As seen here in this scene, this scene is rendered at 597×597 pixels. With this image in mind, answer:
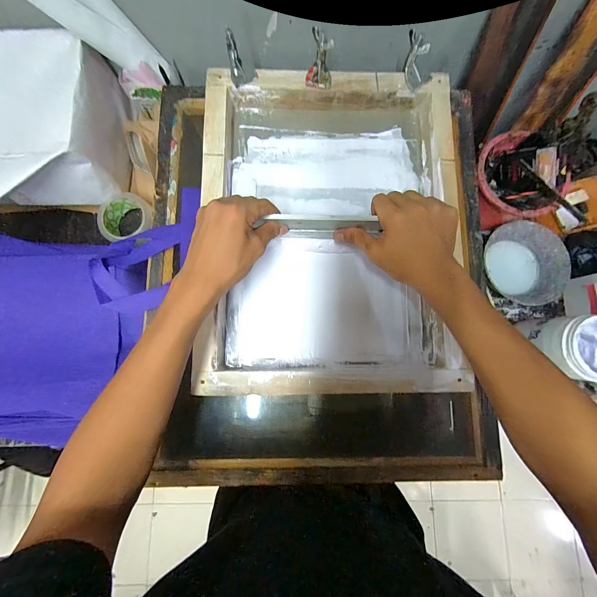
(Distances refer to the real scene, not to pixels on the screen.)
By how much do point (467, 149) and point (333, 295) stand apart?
0.32m

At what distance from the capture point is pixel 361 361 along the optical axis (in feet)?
1.32

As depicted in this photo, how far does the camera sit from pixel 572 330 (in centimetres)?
42.6

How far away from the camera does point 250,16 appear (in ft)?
1.52

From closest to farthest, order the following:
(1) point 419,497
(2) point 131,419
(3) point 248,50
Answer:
(2) point 131,419 < (3) point 248,50 < (1) point 419,497

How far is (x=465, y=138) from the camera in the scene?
0.45 metres

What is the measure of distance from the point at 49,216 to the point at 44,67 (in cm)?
24.4

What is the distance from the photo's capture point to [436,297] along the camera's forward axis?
12.11 inches

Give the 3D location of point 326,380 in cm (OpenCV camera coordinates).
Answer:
(3.6, 10.5, 36.1)

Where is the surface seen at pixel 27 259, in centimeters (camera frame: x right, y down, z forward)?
(-52.1, -7.5, 53.9)

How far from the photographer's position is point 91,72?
1.536 ft

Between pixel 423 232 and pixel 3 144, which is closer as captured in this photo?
pixel 423 232

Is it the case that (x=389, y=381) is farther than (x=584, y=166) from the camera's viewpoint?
No

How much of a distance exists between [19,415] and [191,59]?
78.1 centimetres

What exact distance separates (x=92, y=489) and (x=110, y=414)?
5.8 cm

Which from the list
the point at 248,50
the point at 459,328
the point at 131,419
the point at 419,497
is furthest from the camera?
the point at 419,497

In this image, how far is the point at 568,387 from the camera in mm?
246

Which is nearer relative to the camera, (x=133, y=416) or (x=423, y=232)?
(x=133, y=416)

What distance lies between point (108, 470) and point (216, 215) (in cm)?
24.8

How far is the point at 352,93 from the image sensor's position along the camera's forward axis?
41.5 cm

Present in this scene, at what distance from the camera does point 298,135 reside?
43.8 centimetres

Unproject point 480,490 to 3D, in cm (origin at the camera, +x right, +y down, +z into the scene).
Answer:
(78.4, 83.0, 121.1)

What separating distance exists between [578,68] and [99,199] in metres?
0.87
